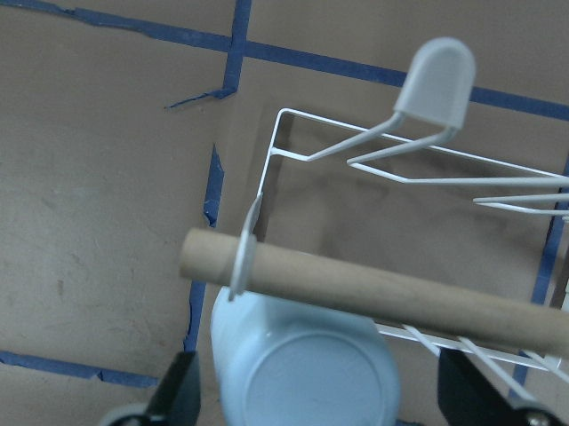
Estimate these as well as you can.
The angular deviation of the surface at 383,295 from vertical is 77°.
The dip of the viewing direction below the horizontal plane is 83°.
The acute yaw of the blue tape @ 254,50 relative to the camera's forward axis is 78°.
